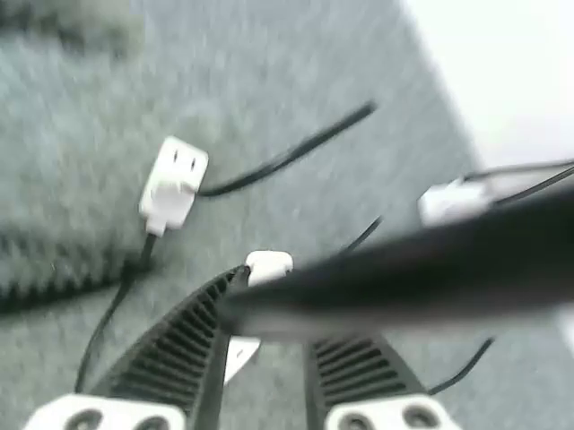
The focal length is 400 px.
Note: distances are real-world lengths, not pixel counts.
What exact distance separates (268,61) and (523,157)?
0.859 feet

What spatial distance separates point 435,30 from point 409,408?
0.40 m

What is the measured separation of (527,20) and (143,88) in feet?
1.00

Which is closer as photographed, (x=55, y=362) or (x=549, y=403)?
(x=55, y=362)

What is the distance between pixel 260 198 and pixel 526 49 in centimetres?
25.7

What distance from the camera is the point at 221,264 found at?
0.29m

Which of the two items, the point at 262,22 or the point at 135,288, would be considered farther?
the point at 262,22

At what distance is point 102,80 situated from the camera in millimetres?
263

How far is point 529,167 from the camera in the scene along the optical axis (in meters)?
0.39

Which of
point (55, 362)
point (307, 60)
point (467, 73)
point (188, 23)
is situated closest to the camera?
point (55, 362)

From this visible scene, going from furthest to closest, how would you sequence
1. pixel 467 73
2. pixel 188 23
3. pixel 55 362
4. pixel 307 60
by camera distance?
pixel 467 73
pixel 307 60
pixel 188 23
pixel 55 362

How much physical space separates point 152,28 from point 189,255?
160mm

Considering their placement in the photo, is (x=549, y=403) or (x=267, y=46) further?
(x=549, y=403)

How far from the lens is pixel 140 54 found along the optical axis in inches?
10.88

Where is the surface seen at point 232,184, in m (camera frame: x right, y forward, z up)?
(-0.028, 0.179, 0.014)

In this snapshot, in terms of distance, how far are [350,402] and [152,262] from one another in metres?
0.21

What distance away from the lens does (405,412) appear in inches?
2.92

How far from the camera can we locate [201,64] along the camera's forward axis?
29.6 cm

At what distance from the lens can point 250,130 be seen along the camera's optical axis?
1.013ft

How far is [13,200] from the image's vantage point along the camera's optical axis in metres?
0.23

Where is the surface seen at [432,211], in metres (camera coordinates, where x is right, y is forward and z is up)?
(0.126, 0.370, 0.004)

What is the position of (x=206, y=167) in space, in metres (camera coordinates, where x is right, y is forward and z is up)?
(-0.064, 0.289, 0.035)

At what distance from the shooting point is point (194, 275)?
0.907 ft
